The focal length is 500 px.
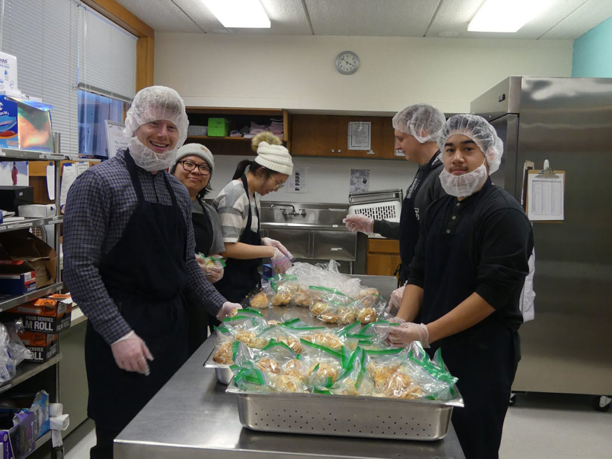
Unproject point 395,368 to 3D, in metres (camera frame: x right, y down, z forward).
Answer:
(0.21, 0.33, 1.19)

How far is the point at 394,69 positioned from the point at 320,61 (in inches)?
29.5

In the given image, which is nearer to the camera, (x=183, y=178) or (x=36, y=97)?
(x=183, y=178)

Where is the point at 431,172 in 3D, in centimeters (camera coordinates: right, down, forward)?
(60, -27, 237)

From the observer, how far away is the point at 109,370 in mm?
1559

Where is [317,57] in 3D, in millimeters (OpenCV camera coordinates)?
(112, -1742, 5031)

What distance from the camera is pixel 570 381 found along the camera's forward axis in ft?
10.7

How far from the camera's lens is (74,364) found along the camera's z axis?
2.56 meters

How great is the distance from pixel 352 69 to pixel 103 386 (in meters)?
4.18

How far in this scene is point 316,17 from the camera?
444cm

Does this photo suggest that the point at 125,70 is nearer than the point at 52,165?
No

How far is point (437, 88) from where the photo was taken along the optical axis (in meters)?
4.96

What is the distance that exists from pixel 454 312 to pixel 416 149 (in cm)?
118

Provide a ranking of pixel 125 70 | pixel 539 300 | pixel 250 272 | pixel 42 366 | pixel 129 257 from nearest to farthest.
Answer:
1. pixel 129 257
2. pixel 42 366
3. pixel 250 272
4. pixel 539 300
5. pixel 125 70

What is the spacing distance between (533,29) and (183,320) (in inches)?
168

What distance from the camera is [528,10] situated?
12.9ft

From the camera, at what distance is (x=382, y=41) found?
4973mm

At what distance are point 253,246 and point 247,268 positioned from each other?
0.15m

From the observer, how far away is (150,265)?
5.05 ft

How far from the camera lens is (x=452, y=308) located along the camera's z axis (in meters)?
1.66

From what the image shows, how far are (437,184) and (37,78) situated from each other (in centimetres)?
285

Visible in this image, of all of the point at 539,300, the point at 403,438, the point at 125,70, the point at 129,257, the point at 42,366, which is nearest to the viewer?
the point at 403,438

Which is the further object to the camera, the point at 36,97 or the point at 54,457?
the point at 36,97
